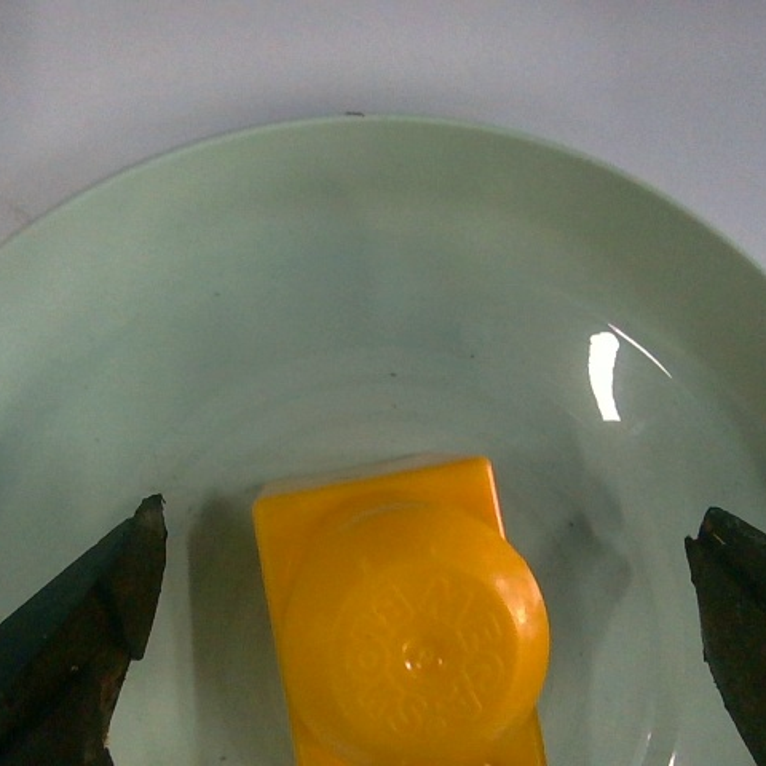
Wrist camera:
Input: What's the distance between the gripper's fingertips and the yellow block at (x=402, y=615)?
Output: ~26 millimetres
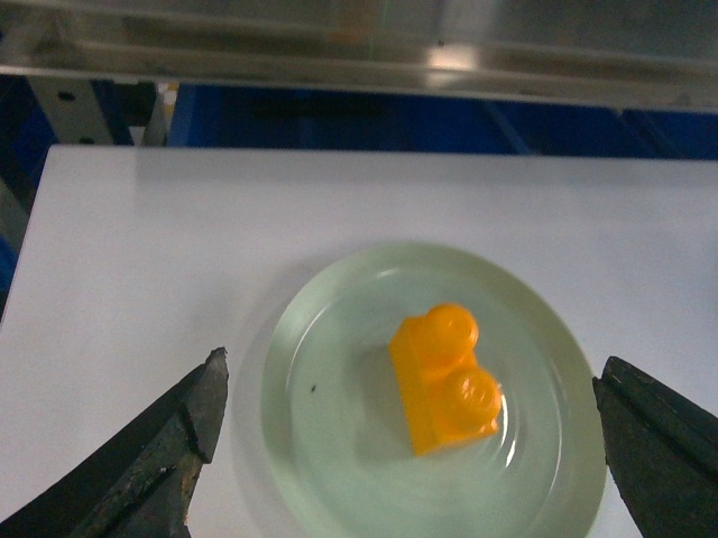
Input: What's the distance between the gripper's fingertips and the glossy orange-yellow studded brick at (x=447, y=377)?
Output: ~112 millimetres
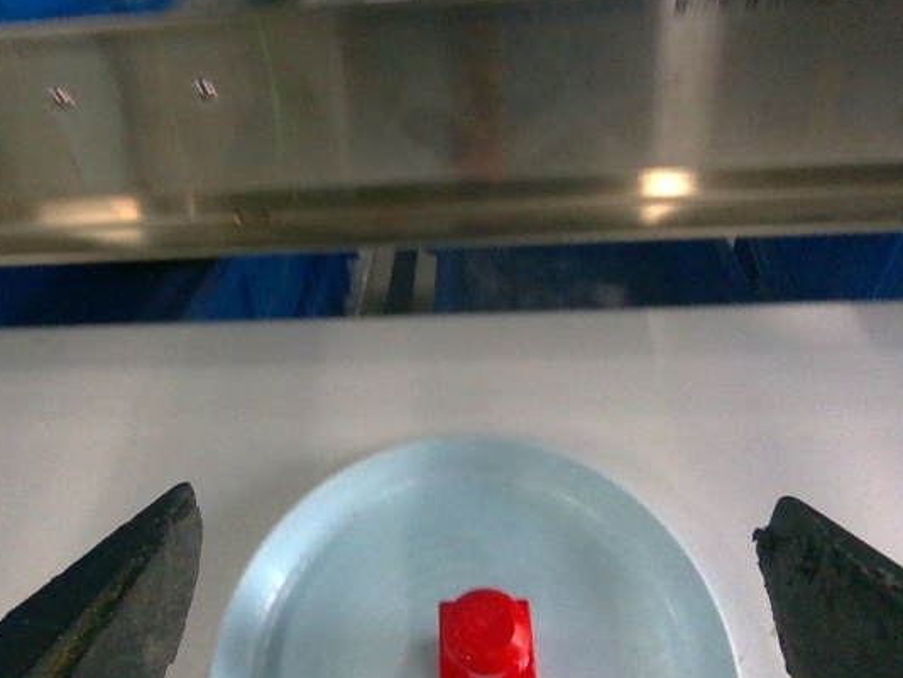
Input: What's the distance between the gripper's fingertips and the blue plate at (x=355, y=614)?
Output: ~178 millimetres
